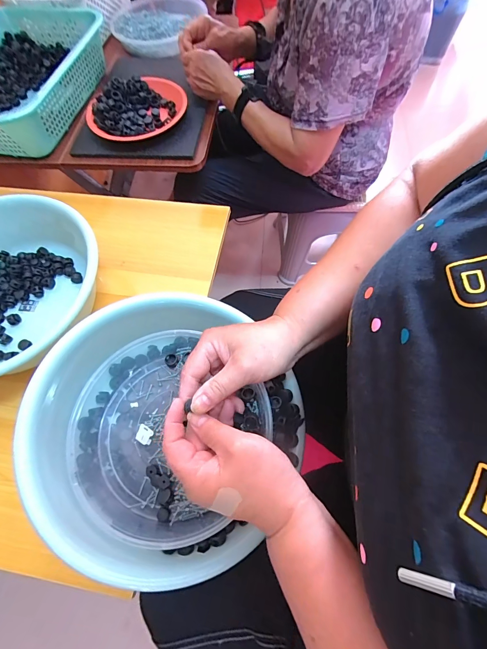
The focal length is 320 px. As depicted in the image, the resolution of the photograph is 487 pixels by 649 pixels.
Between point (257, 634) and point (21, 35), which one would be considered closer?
point (257, 634)

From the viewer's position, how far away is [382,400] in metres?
0.189

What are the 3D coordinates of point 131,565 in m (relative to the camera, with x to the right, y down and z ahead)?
(-0.107, 0.230, 0.303)

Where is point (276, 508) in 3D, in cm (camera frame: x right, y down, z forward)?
(2.4, 13.3, 22.8)

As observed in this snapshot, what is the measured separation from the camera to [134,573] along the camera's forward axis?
29.9cm

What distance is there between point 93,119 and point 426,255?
783 millimetres

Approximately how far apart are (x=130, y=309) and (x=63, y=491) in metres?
0.207

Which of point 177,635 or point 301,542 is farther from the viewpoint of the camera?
point 177,635

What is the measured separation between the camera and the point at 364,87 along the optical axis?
20.80 inches

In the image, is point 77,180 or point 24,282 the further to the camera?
point 77,180

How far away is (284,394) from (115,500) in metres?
0.234

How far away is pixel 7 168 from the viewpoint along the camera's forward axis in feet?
2.709

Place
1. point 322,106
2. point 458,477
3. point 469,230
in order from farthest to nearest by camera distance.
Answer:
1. point 322,106
2. point 469,230
3. point 458,477

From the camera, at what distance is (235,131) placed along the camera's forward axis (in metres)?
0.833

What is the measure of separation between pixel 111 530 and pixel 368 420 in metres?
0.293

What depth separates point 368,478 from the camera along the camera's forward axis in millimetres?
187

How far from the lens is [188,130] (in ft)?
2.270

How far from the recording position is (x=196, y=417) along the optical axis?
0.277m

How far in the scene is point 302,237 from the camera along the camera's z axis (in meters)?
0.983

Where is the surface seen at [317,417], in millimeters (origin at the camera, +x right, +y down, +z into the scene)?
(111, 139, 475)

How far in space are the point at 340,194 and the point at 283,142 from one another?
21.6 centimetres

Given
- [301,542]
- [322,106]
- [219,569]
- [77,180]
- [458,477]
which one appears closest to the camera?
[458,477]

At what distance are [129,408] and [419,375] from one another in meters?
0.373
